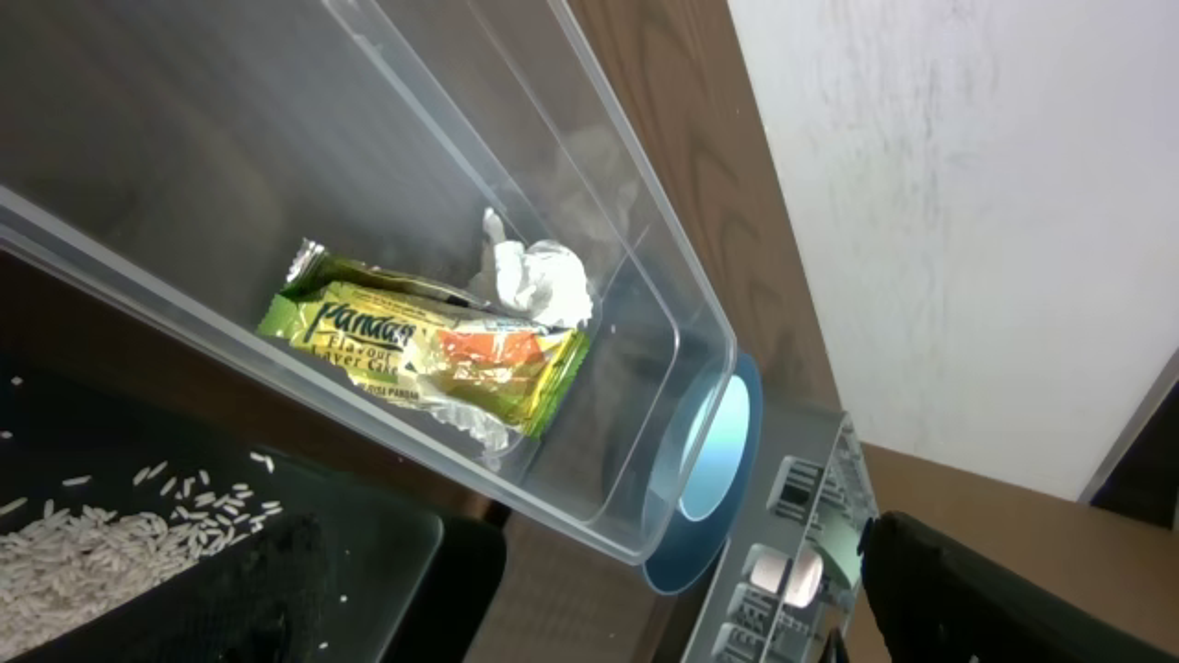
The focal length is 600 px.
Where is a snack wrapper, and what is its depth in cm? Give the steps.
Pixel: (439, 356)
Opposite edges: (277, 294), (563, 394)
Span in the image = sqrt((563 - 277)^2 + (394 - 294)^2) = 303 px
True span ≈ 12.8 cm
Depth = focal length * true span / span in the image = 600 * 12.8 / 303 = 25.3 cm
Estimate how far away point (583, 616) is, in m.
0.465
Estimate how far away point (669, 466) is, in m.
0.317
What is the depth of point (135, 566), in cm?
20.6
